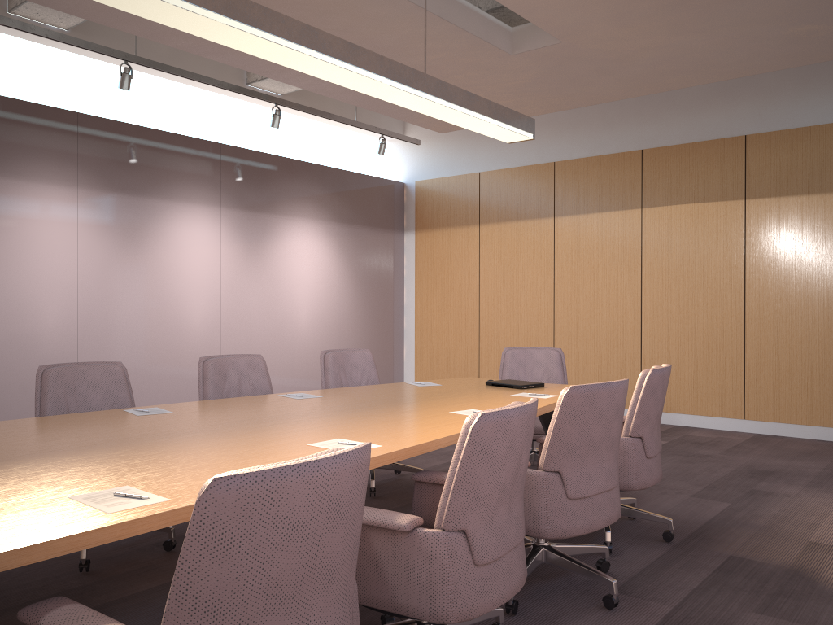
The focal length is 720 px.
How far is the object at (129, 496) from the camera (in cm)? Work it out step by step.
Opposite edges: (113, 493), (150, 498)
Physical span ≈ 9.9 cm
Apparent span = sqrt((150 - 113)^2 + (498 - 493)^2) = 37 px
Distance from the camera = focal length * physical span / apparent span = 720 * 9.9 / 37 = 192.6 cm
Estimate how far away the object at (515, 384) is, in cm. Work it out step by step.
Opposite edges: (485, 381), (544, 387)
Physical span ≈ 38.3 cm
Apparent span = sqrt((544 - 485)^2 + (387 - 381)^2) = 59 px
Distance from the camera = focal length * physical span / apparent span = 720 * 38.3 / 59 = 467.4 cm
